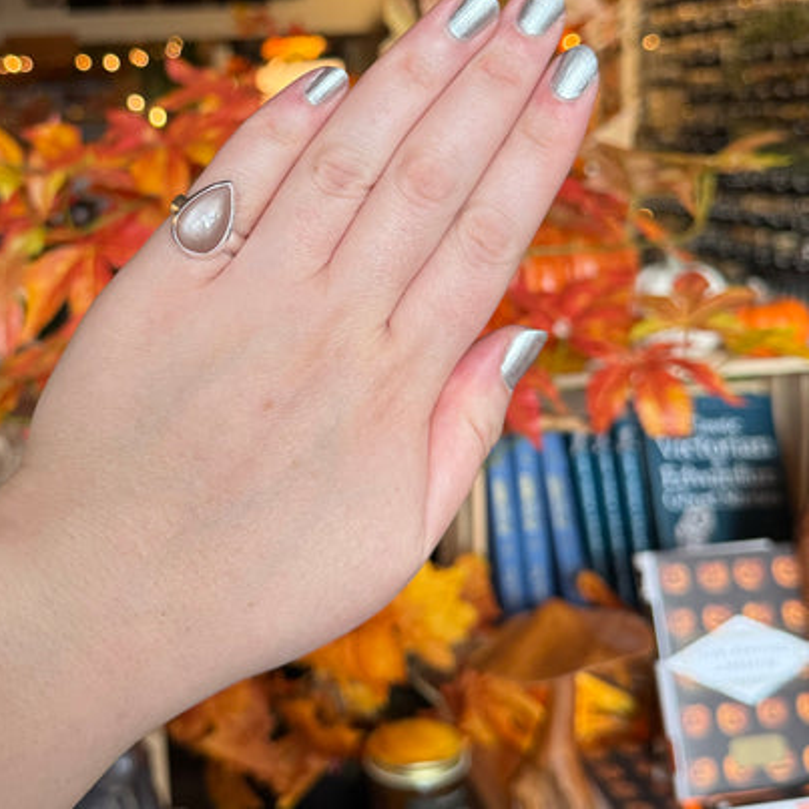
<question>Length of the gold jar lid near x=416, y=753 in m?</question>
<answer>I'd put the gold jar lid near x=416, y=753 at 0.08 m.</answer>
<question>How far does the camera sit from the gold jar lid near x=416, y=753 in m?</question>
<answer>The depth is 1.26 m.</answer>
